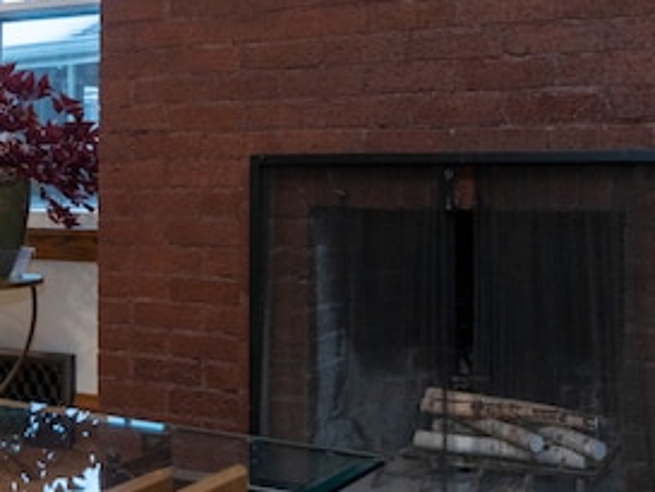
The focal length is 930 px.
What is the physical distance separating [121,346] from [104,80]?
2.31 ft

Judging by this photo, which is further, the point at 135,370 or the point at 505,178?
the point at 135,370

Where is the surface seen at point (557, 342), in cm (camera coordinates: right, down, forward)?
(49, 21, 197)

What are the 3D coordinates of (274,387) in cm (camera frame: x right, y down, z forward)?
(-12, 34, 231)

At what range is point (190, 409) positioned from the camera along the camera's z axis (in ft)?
7.94

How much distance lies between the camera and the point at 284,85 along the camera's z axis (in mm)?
2255

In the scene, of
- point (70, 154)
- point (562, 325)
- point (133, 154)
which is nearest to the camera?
point (562, 325)

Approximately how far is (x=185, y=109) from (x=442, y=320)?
86 cm

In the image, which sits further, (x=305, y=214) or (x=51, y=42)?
(x=51, y=42)

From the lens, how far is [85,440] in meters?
1.59

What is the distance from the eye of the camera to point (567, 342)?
196 cm

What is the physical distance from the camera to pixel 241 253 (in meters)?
2.33

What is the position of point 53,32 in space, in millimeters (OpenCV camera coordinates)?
(-998, -790, 3489)

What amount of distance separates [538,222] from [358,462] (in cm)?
82

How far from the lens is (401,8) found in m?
2.09

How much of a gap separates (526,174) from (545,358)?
0.40 meters

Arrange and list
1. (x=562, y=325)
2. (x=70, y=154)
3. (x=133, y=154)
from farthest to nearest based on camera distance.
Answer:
(x=70, y=154) > (x=133, y=154) > (x=562, y=325)

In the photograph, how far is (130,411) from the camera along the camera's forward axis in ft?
8.23

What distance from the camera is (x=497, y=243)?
2.01 metres

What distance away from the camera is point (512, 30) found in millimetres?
1978

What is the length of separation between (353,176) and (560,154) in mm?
506

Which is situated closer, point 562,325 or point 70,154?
point 562,325

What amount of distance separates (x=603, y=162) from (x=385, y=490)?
91cm
